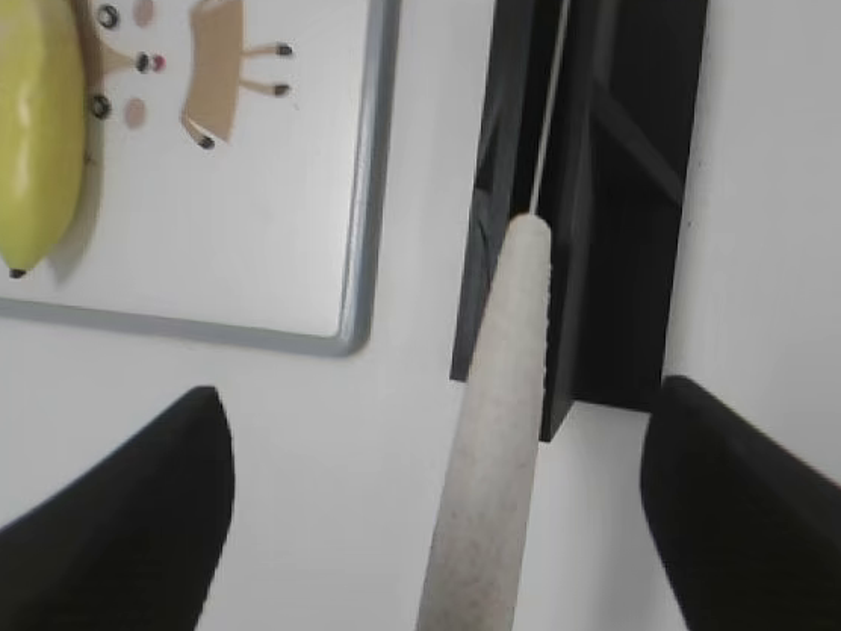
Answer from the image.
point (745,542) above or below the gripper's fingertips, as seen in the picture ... Below.
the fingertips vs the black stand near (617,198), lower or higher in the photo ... Lower.
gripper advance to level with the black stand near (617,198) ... 0.150m.
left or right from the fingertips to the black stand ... Right.
